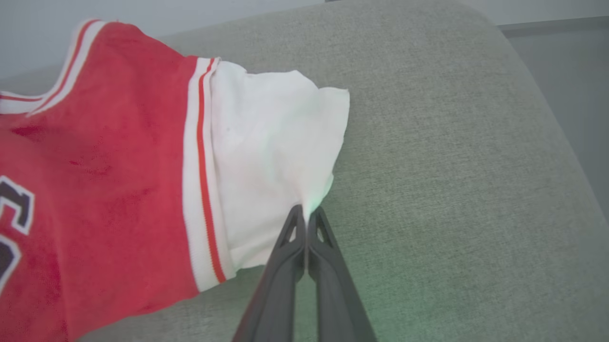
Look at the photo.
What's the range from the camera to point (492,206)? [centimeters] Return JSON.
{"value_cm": 14}

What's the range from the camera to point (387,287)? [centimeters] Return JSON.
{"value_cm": 13}

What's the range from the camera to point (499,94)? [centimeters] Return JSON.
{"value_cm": 17}

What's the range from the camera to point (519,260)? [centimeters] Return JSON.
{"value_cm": 13}

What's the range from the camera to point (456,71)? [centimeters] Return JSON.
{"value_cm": 18}

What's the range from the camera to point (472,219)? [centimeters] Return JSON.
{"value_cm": 14}

